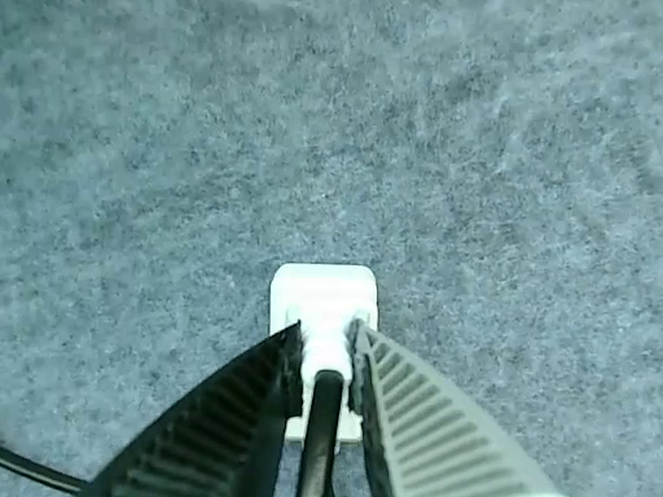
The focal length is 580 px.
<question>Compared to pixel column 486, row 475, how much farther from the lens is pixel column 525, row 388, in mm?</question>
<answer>96 millimetres</answer>
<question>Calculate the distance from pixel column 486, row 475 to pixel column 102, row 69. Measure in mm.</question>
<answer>149 millimetres</answer>
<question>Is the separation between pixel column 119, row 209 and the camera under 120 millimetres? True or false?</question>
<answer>false</answer>
